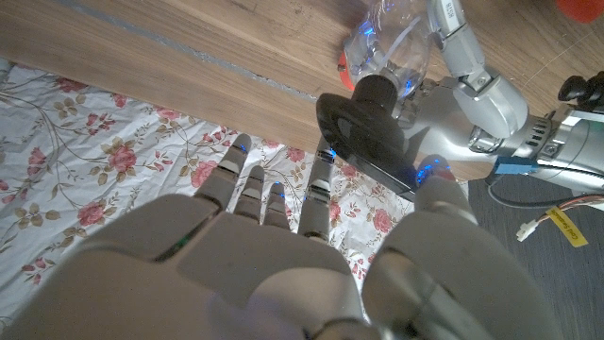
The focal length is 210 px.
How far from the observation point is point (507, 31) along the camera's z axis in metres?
0.265

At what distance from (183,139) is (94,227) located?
257 mm

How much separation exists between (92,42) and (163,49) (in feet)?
0.419

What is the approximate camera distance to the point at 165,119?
55.3cm

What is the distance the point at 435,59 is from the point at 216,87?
400mm

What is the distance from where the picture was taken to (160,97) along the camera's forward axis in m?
0.505

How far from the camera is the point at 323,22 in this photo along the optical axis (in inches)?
11.08

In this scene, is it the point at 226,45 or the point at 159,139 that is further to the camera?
the point at 159,139

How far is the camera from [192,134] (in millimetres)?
573

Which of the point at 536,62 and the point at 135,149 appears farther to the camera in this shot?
the point at 135,149

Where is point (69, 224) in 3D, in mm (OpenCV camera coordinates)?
(-501, 92, 450)

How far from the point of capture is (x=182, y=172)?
1.792ft

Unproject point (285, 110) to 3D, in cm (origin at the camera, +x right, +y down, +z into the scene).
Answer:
(-4.6, -14.3, 48.7)

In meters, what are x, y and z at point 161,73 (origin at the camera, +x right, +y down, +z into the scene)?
(-0.286, -0.192, 0.422)

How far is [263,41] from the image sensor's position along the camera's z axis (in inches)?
12.68

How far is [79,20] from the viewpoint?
328mm

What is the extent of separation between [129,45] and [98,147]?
26.4 cm

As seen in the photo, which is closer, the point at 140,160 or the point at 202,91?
the point at 202,91

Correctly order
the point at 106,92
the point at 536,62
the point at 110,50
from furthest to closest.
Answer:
the point at 106,92, the point at 110,50, the point at 536,62

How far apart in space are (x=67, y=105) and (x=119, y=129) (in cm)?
10.9

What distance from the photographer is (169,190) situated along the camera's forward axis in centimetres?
52.7

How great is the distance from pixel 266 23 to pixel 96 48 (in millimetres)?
330

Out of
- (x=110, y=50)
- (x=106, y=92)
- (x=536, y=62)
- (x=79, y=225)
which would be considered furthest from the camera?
(x=106, y=92)
